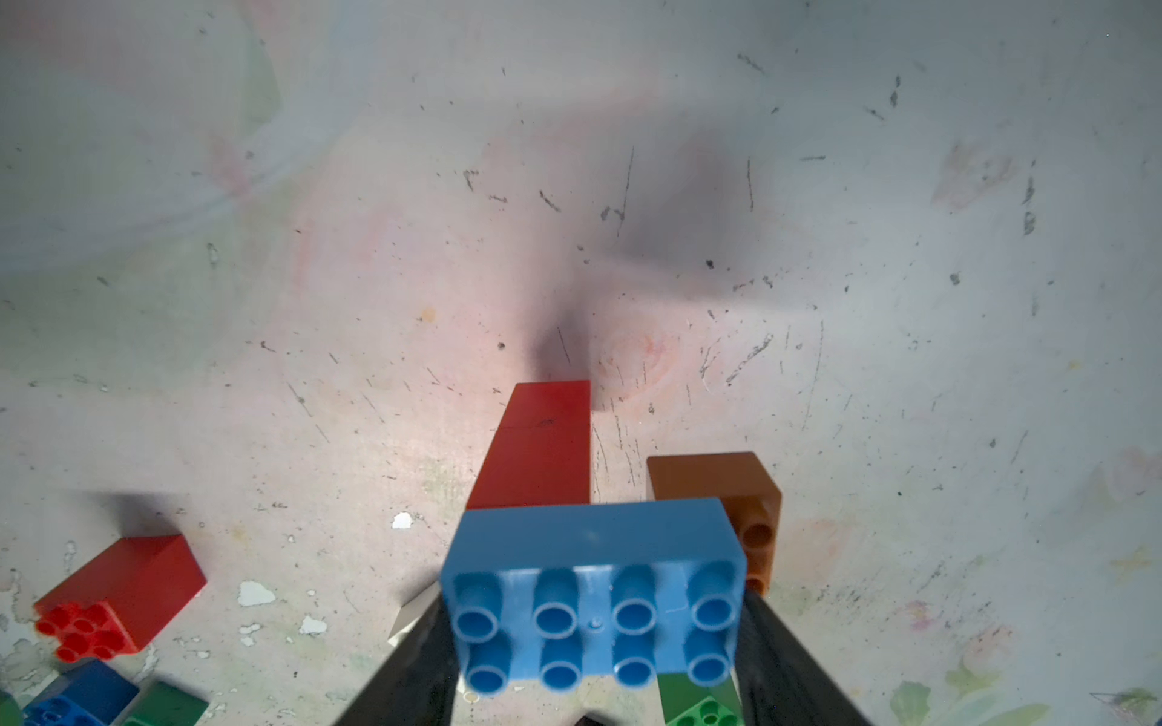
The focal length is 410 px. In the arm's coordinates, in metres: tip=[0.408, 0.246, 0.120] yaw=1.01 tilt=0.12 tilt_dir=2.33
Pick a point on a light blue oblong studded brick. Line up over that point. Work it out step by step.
Light blue oblong studded brick: pixel (591, 567)
Going straight down, the gripper lands at: (589, 607)
Offset right in the picture ~ 0.000 m
Offset up in the picture ~ 0.021 m
Picture right, in the arm's axes = (cos(yaw), sin(yaw)) = (cos(1.01), sin(1.01)) = (0.532, 0.847)
Picture up, in the arm's axes = (-sin(yaw), cos(yaw)) = (-0.847, 0.532)
Move = offset right * picture right + offset up * picture up = 0.000 * (0.532, 0.847) + 0.021 * (-0.847, 0.532) = (-0.018, 0.011) m
Target = tip + move = (0.408, 0.246) + (-0.018, 0.011) = (0.390, 0.257) m
Distance to move = sqrt((-0.018)**2 + 0.011**2) = 0.021 m
Already lined up (within 0.02 m)? 0.021 >= 0.02, so no
